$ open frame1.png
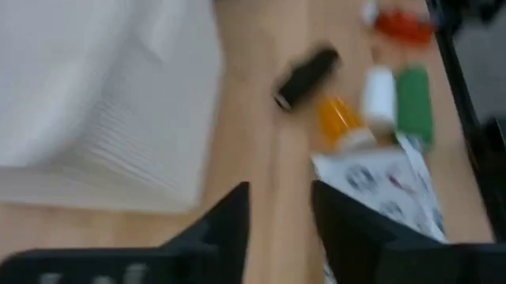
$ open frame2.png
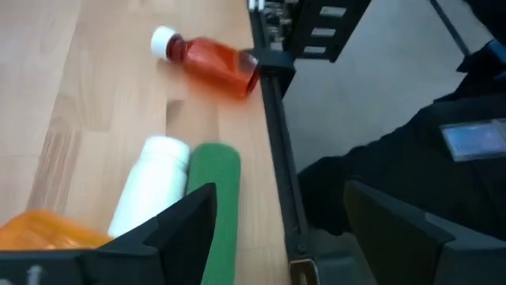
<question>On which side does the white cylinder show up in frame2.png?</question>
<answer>left</answer>
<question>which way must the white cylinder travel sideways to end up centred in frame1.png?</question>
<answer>left</answer>
